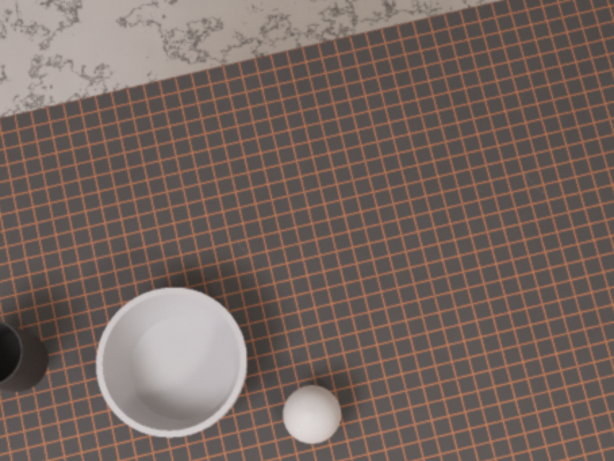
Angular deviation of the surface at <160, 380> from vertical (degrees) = 90
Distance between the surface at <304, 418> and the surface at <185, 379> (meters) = 0.108
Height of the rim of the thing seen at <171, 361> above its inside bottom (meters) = 0.042
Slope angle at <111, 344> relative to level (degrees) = 81
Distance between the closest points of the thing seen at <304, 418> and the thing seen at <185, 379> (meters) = 0.034
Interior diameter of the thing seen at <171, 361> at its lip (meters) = 0.101
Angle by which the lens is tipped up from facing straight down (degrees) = 15
